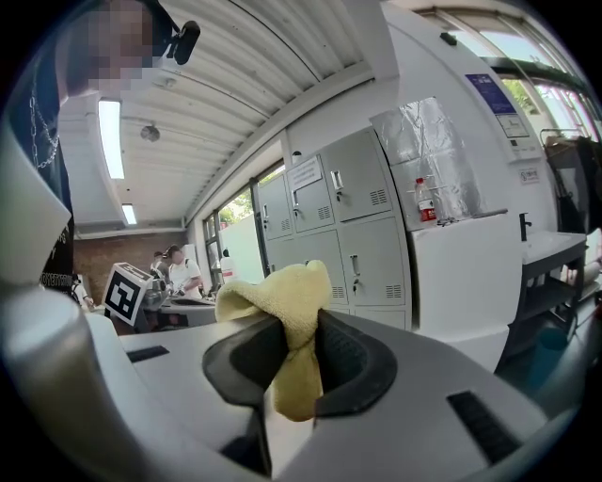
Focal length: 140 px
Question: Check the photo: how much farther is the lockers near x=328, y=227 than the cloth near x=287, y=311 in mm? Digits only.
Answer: 681

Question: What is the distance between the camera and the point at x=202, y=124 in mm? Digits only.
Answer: 1207

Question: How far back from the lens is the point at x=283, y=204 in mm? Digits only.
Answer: 951

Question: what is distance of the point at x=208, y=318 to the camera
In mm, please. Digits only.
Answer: 186

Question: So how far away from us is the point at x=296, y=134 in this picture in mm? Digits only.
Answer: 1382

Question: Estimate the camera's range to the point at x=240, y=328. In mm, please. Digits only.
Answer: 68

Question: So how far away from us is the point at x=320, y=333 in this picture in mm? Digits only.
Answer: 93

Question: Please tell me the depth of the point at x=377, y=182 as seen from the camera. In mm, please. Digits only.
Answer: 599

